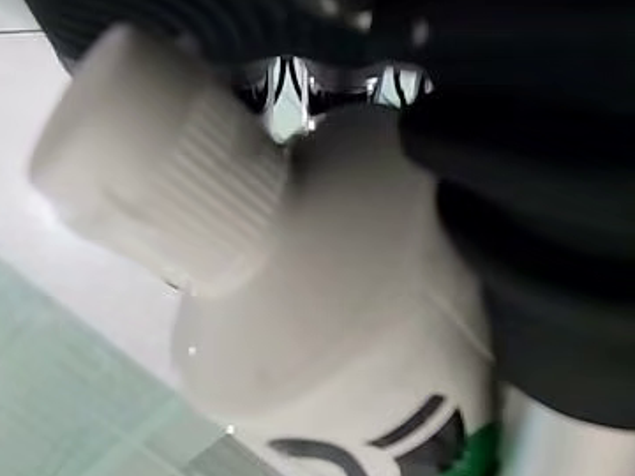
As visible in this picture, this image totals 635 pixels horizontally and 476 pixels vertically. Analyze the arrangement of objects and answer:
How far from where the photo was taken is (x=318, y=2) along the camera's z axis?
0.068m

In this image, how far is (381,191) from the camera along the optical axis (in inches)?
2.98

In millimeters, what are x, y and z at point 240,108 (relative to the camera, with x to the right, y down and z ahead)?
(-10, -17, 74)

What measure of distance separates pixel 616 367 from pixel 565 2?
0.040 m

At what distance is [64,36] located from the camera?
0.293 ft

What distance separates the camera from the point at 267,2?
0.074 metres

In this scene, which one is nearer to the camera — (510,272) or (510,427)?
(510,272)

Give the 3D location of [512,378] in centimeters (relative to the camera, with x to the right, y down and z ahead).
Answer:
(3.2, 2.3, 8.9)

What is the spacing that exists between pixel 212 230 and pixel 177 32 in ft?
0.086

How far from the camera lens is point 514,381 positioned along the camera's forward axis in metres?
0.090

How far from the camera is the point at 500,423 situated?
99 millimetres

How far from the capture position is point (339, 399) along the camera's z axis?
82 millimetres

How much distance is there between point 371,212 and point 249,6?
0.101ft

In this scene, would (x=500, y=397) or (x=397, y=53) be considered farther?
(x=500, y=397)

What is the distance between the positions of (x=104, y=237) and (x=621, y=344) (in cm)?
6.7

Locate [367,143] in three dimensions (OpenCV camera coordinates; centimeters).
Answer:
(0.7, -1.3, 7.8)

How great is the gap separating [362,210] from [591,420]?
0.042 metres

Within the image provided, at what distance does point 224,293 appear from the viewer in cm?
8.6

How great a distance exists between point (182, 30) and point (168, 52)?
0.012 metres

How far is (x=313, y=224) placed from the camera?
0.083 meters

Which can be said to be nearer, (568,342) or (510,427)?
(568,342)
